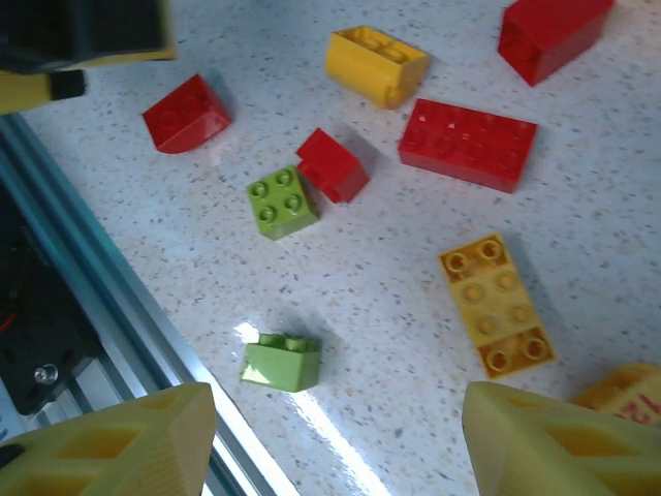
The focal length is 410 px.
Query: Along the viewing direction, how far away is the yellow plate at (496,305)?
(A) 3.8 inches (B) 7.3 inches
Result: B
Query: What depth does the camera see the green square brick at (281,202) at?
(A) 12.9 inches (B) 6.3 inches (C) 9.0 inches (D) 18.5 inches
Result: C
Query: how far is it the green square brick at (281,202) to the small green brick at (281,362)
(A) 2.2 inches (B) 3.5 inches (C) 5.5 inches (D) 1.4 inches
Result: B
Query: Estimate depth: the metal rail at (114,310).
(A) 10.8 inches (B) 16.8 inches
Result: A
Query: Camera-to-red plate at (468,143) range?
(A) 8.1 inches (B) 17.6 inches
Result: A
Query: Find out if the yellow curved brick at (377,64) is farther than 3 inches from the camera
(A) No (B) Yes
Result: B
